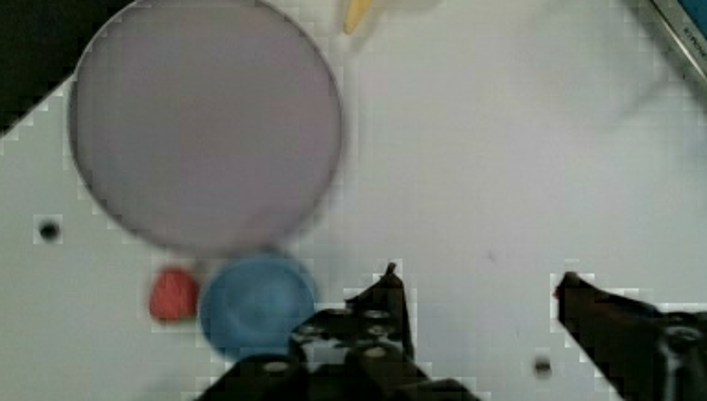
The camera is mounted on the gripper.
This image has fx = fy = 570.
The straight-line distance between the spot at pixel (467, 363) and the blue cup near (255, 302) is 203 millimetres.
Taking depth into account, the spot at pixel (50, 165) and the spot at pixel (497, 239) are 427 millimetres apart.
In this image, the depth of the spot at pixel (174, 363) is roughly 540 millimetres.
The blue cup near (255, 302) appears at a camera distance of 522 millimetres.
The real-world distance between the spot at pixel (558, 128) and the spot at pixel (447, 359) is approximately 239 millimetres.
